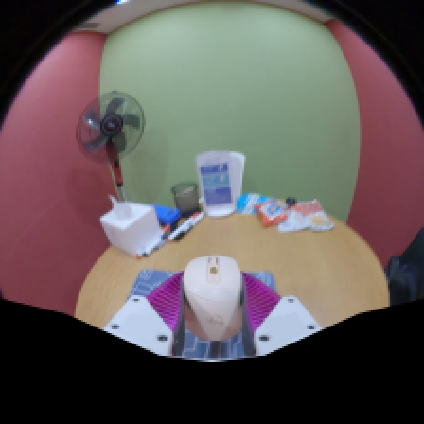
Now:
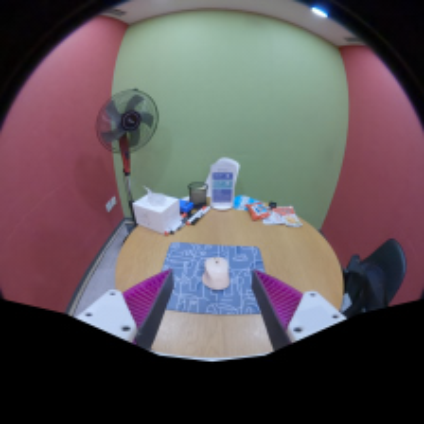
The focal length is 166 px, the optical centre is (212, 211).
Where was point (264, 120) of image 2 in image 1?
[267, 104]
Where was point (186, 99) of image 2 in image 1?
[176, 94]
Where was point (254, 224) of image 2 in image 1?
[266, 232]
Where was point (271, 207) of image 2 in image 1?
[289, 204]
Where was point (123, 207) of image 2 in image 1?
hidden
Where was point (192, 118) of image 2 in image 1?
[185, 114]
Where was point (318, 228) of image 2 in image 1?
[344, 222]
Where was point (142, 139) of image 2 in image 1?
[130, 143]
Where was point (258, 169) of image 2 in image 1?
[270, 162]
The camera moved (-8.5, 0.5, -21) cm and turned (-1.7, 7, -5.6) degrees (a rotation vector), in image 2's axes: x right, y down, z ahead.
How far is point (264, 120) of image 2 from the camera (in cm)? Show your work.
Same point in image 1: (267, 104)
Lens distortion: too large to triangulate
Depth by eye ≈ 121.4 cm
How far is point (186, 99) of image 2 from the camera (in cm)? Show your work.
Same point in image 1: (176, 94)
Lens distortion: too large to triangulate
Depth by eye ≈ 114.6 cm
